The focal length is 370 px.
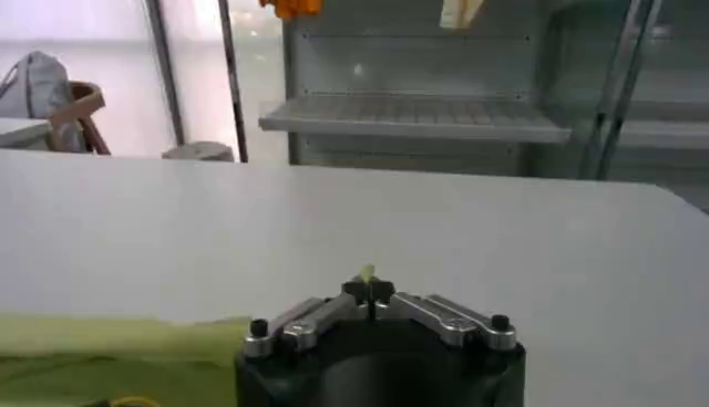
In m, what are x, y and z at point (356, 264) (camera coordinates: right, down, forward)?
(-0.003, 0.051, 0.346)

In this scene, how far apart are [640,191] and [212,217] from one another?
1.843ft

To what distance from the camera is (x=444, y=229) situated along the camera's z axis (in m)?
0.41

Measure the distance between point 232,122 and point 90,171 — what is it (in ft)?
4.20

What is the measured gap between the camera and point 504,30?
1222mm

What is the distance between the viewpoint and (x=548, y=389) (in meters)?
0.23

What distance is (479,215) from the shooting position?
43.4cm

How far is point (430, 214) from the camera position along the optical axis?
437 mm

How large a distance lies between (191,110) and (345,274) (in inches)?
69.27

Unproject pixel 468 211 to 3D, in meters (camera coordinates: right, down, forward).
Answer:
(0.132, 0.001, 0.443)

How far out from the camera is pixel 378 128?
105.6 cm

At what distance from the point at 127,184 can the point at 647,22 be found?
104.5 cm

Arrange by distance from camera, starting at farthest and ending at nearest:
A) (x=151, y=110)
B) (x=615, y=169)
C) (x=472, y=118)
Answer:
(x=151, y=110), (x=615, y=169), (x=472, y=118)

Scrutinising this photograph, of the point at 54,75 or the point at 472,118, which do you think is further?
the point at 54,75

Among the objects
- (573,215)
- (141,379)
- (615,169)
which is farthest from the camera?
(615,169)

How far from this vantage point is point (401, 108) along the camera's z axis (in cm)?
119.2

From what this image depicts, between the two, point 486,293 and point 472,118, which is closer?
point 486,293

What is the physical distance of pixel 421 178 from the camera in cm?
53.5

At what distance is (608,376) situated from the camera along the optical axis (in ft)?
0.78

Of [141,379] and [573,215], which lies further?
[573,215]

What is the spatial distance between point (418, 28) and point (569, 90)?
22.02 inches

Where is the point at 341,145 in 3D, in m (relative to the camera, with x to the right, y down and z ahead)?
(-0.068, -0.259, 1.461)

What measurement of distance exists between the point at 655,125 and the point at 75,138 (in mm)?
2066
